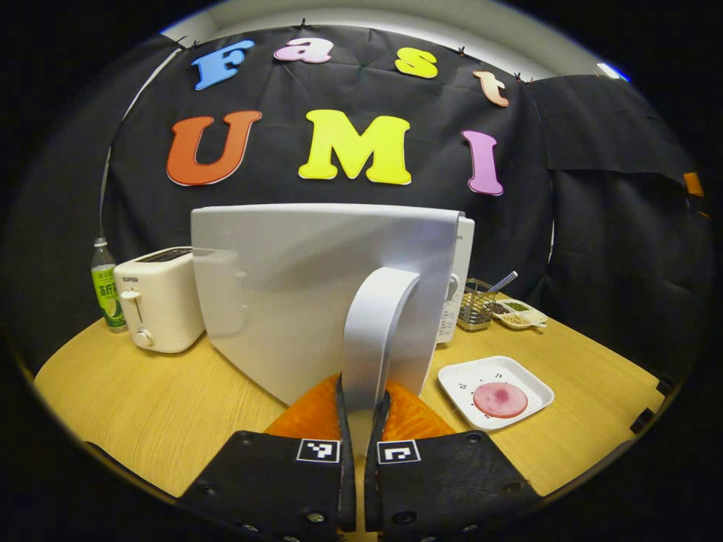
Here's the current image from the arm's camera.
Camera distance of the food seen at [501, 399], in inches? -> 8.9in.
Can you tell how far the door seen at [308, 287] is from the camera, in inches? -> 5.8in.
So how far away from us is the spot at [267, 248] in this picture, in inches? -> 6.4in.
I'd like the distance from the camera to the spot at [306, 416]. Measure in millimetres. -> 89mm.
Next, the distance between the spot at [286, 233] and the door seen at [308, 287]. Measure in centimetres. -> 4.2cm.
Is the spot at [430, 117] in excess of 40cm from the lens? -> Yep.
